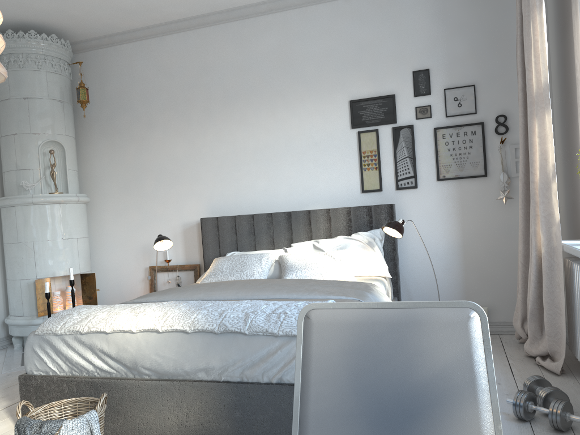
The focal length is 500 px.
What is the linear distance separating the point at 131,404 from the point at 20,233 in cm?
264

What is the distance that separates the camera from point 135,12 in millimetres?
4241

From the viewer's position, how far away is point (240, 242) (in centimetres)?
430

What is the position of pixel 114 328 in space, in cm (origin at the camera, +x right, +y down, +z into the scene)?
(-81, 47, 233)

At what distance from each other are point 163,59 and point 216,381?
3.43 metres

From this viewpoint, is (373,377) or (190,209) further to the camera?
(190,209)

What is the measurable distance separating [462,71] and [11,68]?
3.73 metres

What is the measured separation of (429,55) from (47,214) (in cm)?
342

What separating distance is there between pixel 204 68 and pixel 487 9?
2389mm

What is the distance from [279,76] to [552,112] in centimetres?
215

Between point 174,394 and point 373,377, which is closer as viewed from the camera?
point 373,377

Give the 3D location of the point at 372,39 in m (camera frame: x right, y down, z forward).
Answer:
(0.67, -1.51, 4.05)

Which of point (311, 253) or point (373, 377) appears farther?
point (311, 253)

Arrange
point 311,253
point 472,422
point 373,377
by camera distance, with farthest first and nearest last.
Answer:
point 311,253
point 373,377
point 472,422

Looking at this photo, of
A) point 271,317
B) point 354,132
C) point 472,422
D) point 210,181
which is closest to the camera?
point 472,422

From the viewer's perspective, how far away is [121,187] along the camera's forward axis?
4.84m

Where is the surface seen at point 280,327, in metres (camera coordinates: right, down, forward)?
(-0.04, 0.42, 2.07)

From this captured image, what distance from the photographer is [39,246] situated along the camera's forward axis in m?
4.28

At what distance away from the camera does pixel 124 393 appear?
90.2 inches

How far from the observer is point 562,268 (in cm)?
274

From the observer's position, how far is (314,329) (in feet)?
3.83

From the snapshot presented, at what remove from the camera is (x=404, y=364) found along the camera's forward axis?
1.09 meters

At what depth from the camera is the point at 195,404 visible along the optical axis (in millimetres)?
2186
